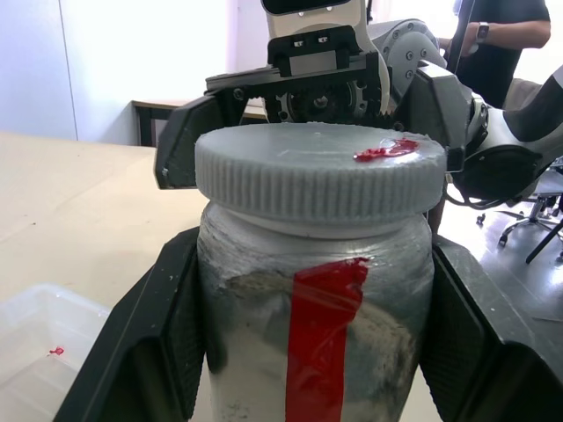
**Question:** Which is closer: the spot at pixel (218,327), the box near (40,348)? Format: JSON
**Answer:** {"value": "spot at pixel (218,327)"}

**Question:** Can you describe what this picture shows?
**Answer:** A close-up of a lidded, pale grey jar with red markings between dark gripper fingers, with a light tabletop, a clear plastic container, robot arm parts and a person in the background.

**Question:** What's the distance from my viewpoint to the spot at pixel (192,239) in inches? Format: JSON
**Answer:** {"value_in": 3}

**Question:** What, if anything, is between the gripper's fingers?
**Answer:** A jar with a ribbed lid

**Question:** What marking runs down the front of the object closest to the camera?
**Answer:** A vertical red stripe runs down its front.

